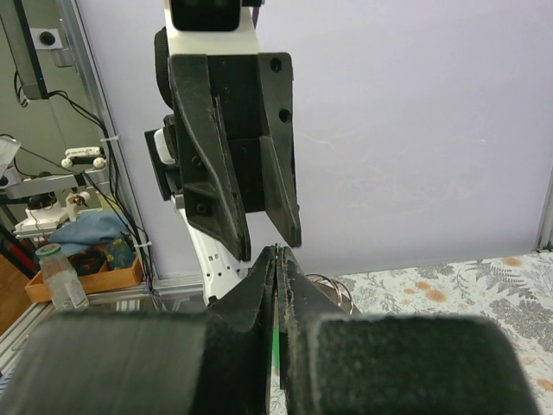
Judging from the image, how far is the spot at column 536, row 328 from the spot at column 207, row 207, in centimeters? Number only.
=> 67.7
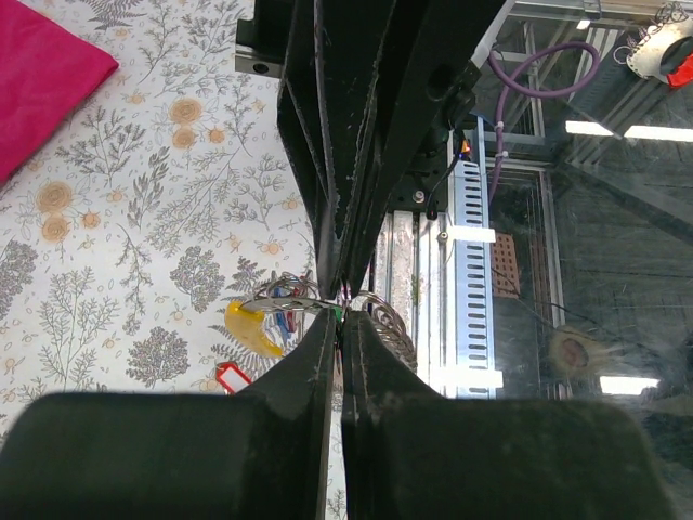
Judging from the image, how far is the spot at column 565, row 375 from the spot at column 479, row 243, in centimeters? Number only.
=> 16.6
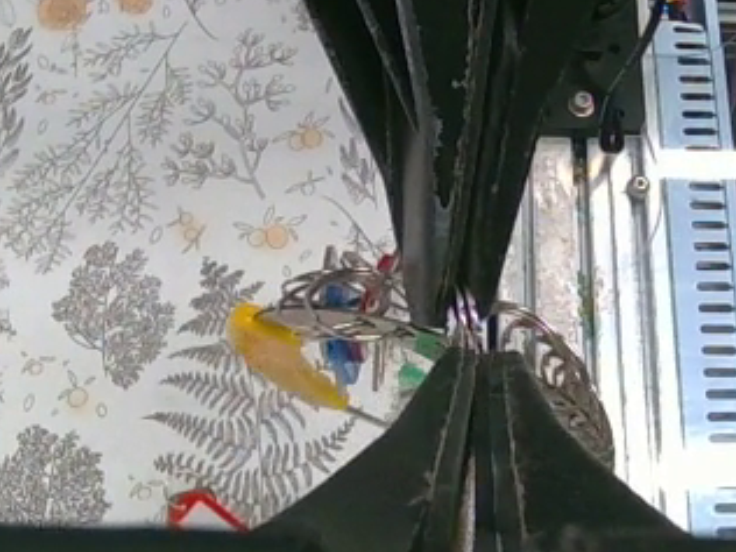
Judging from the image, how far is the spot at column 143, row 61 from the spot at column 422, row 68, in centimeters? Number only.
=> 40.9
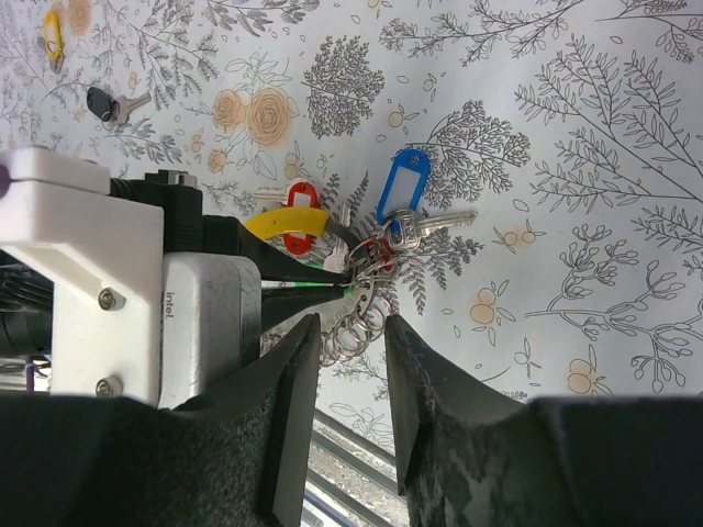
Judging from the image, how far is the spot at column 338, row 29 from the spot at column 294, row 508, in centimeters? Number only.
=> 26.6
